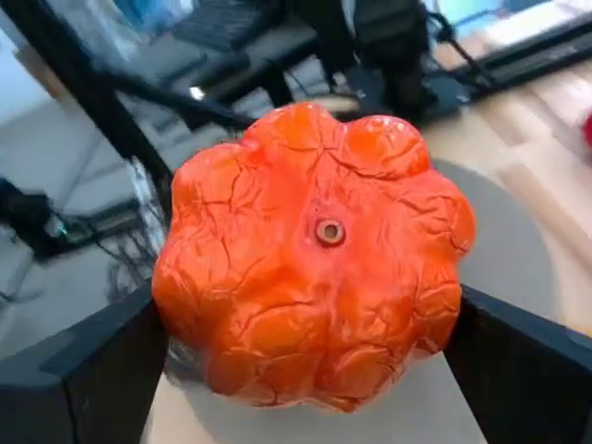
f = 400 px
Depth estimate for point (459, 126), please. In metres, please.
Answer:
About 0.508 m.
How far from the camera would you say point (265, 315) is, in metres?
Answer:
About 0.081 m.
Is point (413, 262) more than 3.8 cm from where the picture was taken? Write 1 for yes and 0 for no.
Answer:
1
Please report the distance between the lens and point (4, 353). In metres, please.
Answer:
About 1.822 m.
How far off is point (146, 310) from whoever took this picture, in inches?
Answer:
About 3.2 in.
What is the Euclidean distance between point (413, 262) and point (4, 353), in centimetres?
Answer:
About 234.1 cm.
